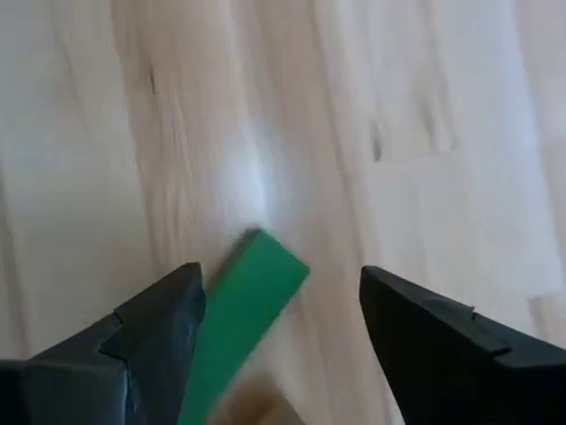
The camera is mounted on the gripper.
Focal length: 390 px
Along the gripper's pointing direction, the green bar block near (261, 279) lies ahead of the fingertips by 0.02 m.
